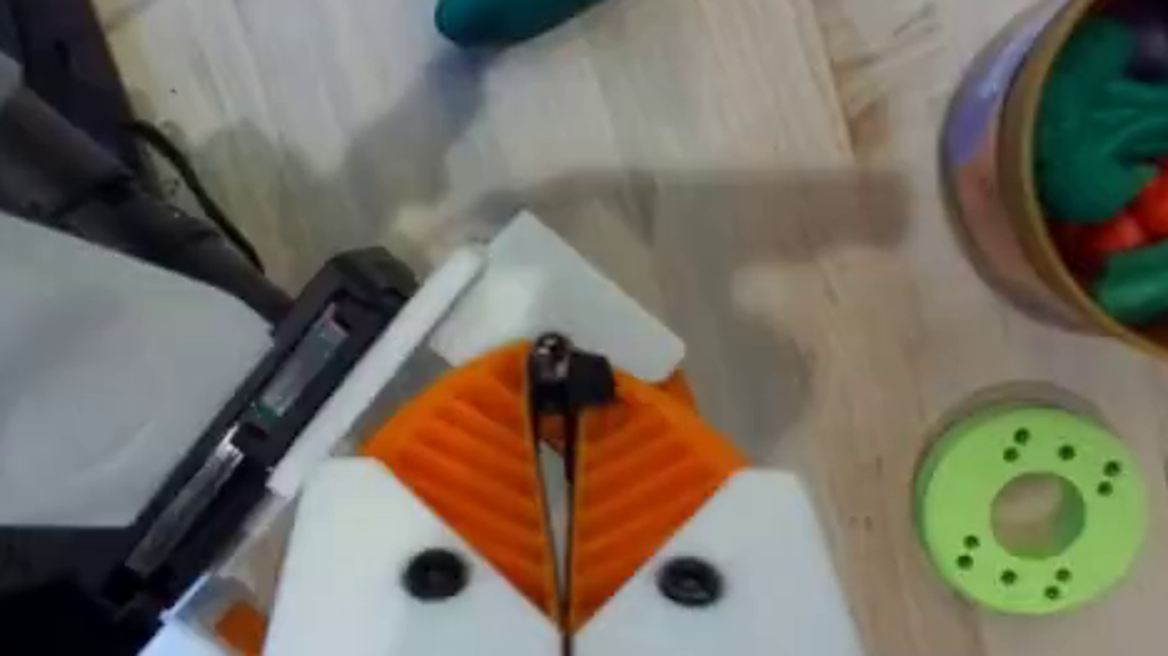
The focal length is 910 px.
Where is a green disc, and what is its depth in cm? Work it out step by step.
Pixel: (1002, 445)
Edges: (917, 510), (1144, 510)
Apparent size = 1144 - 917 = 227 px
Actual size ≈ 8.9 cm
Distance = focal length · actual size / apparent size = 910 · 8.9 / 227 = 35.7 cm
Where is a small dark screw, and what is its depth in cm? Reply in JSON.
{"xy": [687, 579], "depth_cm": 13.8}
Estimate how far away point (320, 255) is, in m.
0.399
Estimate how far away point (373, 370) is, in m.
0.204
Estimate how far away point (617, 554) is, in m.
0.149
